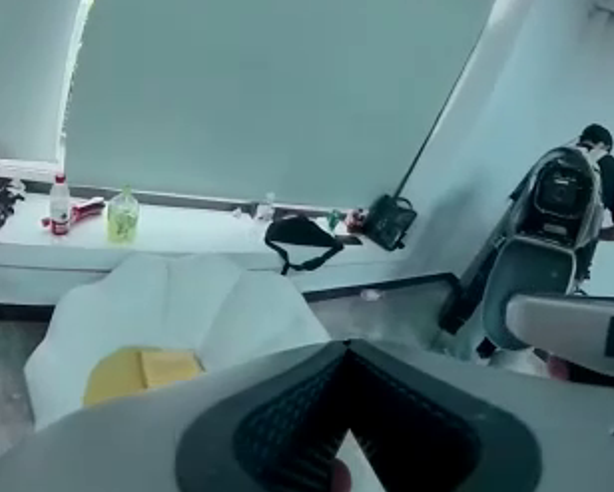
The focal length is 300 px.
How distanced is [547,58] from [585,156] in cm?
102.9

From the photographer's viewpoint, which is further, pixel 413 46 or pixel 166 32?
pixel 413 46

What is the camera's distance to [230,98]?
39.15 inches

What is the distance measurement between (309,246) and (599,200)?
141.4 centimetres

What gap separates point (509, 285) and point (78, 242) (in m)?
1.697

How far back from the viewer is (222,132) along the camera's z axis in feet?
3.500

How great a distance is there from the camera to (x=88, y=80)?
74.1 centimetres

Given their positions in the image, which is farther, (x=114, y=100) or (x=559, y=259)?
(x=559, y=259)

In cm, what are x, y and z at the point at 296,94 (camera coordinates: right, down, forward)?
(-5.2, -59.7, 109.8)

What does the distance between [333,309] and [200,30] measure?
1510 millimetres

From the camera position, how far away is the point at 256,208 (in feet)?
4.494

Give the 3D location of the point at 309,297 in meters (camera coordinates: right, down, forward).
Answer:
(0.015, 0.286, 1.669)

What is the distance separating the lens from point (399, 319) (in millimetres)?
1904

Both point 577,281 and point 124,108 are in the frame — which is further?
point 577,281

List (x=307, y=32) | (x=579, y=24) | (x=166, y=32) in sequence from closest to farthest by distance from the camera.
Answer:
(x=166, y=32) → (x=307, y=32) → (x=579, y=24)

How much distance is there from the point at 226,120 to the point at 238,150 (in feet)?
0.445

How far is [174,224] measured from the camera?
3.838 ft

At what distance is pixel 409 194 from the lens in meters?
1.858

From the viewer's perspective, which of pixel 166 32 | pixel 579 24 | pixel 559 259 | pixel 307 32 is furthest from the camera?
pixel 579 24

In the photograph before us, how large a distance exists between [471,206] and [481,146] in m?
0.537

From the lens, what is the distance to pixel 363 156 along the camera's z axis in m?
1.497

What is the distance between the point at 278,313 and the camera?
0.900 meters

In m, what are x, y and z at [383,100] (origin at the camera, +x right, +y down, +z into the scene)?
(0.367, -0.704, 1.318)
